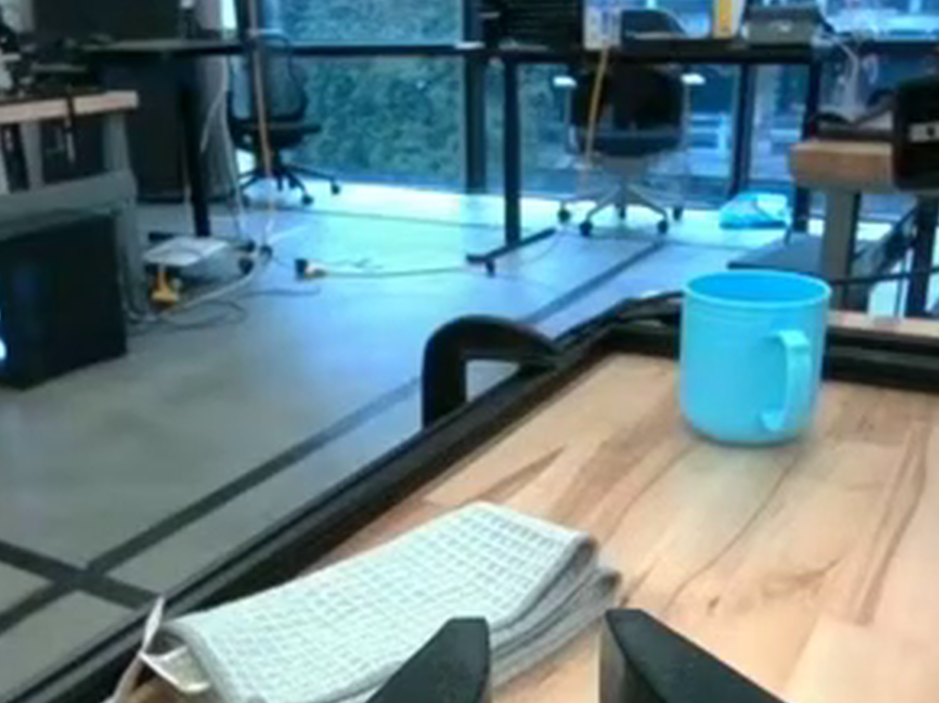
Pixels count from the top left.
Is the large teal mug skinnier than 0.1 m? Yes or no? Yes
Which side of the image would the large teal mug move toward on its way to the cloth near [299, 646], the left or the right? left
If the cloth near [299, 646] stays put, does the large teal mug need a nudge closer to the camera or farther from the camera to meet it? closer
For moving the large teal mug to the cloth near [299, 646], state the direction in the image: up or down. down
